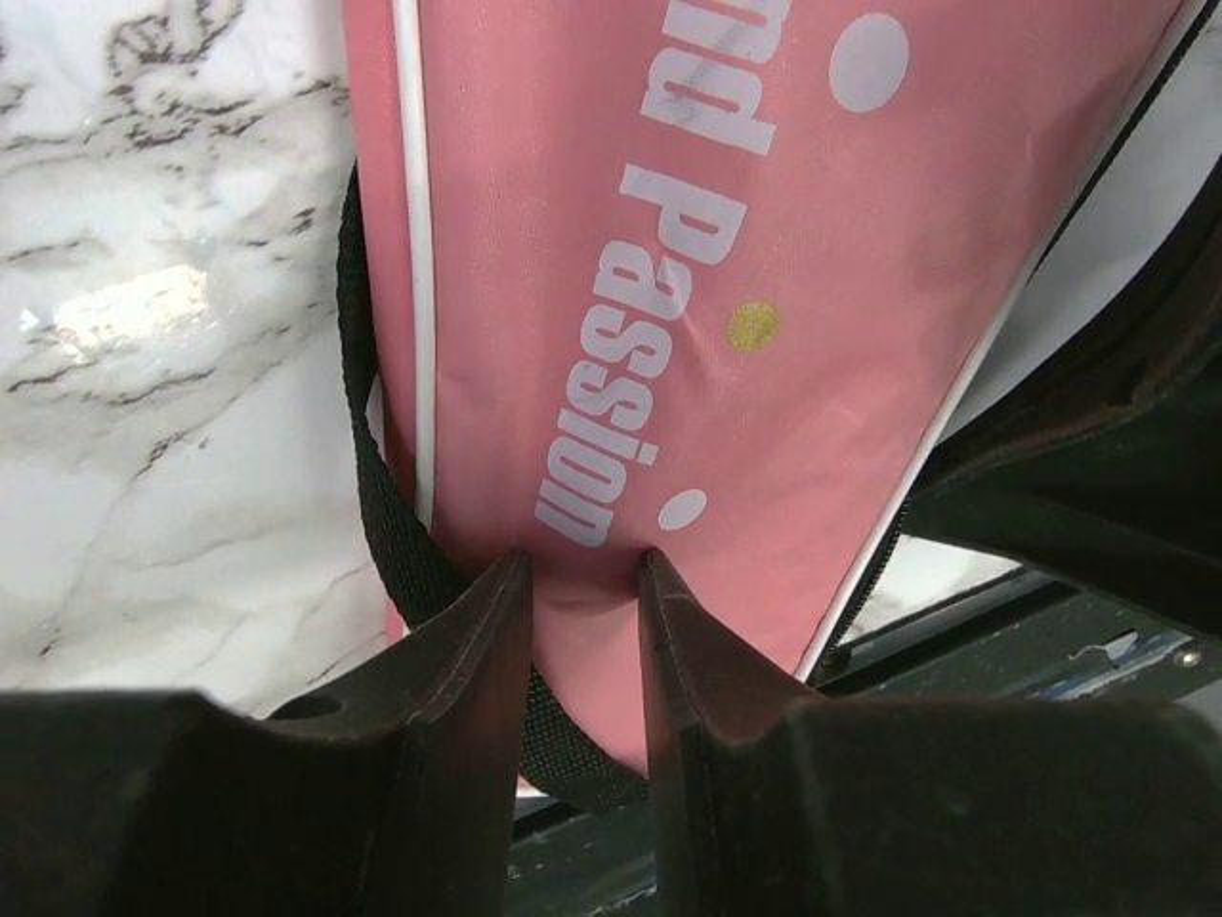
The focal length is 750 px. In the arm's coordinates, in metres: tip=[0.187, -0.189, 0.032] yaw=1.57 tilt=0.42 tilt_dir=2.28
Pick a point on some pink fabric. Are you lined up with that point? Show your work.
Pink fabric: at (923, 134)
Spot straight below the gripper: (584, 561)
Gap right in the picture ~ 0.054 m
Gap up in the picture ~ 0.077 m
Picture right, in the arm's axes = (cos(yaw), sin(yaw)) = (cos(1.57), sin(1.57)) = (0.001, 1.000)
Picture up, in the arm's axes = (-sin(yaw), cos(yaw)) = (-1.000, 0.001)
Move = gap right * picture right + gap up * picture up = 0.054 * (0.001, 1.000) + 0.077 * (-1.000, 0.001) = (-0.077, 0.054) m
New position = tip + move = (0.187, -0.189) + (-0.077, 0.054) = (0.110, -0.135) m
Length of the move = sqrt((-0.077)**2 + 0.054**2) = 0.094 m
Lined up (within 0.02 m)? 0.094 >= 0.02, so no
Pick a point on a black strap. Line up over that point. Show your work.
Black strap: at (566, 765)
Spot straight below the gripper: (584, 561)
Gap right in the picture ~ -0.008 m
Gap up in the picture ~ -0.056 m
Picture right, in the arm's axes = (cos(yaw), sin(yaw)) = (cos(1.57), sin(1.57)) = (0.001, 1.000)
Picture up, in the arm's axes = (-sin(yaw), cos(yaw)) = (-1.000, 0.001)
Move = gap right * picture right + gap up * picture up = -0.008 * (0.001, 1.000) + (-0.056) * (-1.000, 0.001) = (0.056, -0.008) m
New position = tip + move = (0.187, -0.189) + (0.056, -0.008) = (0.243, -0.197) m
Length of the move = sqrt(0.056**2 + (-0.008)**2) = 0.057 m
Lined up before moving (within 0.02 m)? 0.057 >= 0.02, so no
